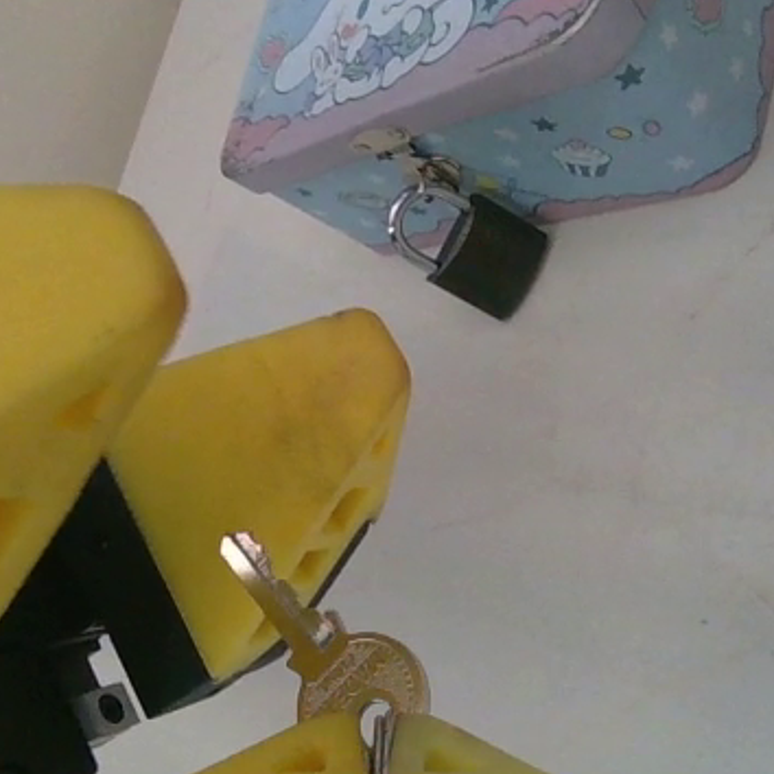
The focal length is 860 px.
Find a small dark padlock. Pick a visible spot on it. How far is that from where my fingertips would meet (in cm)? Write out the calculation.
Where the fingertips would meet: at (379, 764), depth ≈ 9.4 cm
Small dark padlock: at (490, 259), depth ≈ 27.4 cm
Forward = object depth - fingertip depth = 27.4 - 9.4 = 18.0 cm
Right of the fingertips ≈ 3.8 cm
Down from the fingertips ≈ -9.7 cm
Straight-line distance = √(forward² + right² + down²) = √(18.0² + 3.8² + (-9.7)²) = 20.8 cm
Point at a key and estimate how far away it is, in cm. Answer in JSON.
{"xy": [359, 670], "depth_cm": 9.6}
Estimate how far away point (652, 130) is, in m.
0.220
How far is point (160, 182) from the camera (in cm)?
60.1
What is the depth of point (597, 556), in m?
0.234
